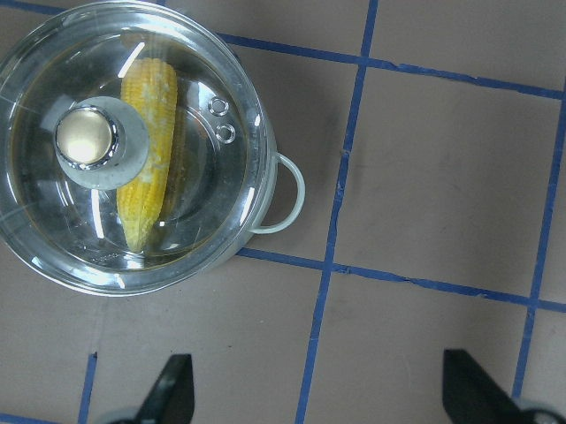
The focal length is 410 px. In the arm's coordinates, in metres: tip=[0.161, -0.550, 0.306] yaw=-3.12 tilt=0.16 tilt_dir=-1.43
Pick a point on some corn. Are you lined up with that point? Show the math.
Corn: pixel (150, 79)
Going straight down, the gripper lands at: (302, 280)
Error right in the image ≈ -0.139 m
Error up in the image ≈ 0.196 m
Image right, in the arm's axes = (cos(yaw), sin(yaw)) = (cos(-3.12), sin(-3.12)) = (-1.000, -0.022)
Image up, in the arm's axes = (-sin(yaw), cos(yaw)) = (0.022, -1.000)
Move = error right × image right + error up × image up = -0.139 × (-1.000, -0.022) + 0.196 × (0.022, -1.000) = (0.143, -0.193) m
Target = tip + move = (0.161, -0.550) + (0.143, -0.193) = (0.304, -0.743) m
Distance to move = √(0.143² + (-0.193)²) = 0.240 m
Lined up (within 0.02 m)? 0.240 ≥ 0.02, so no
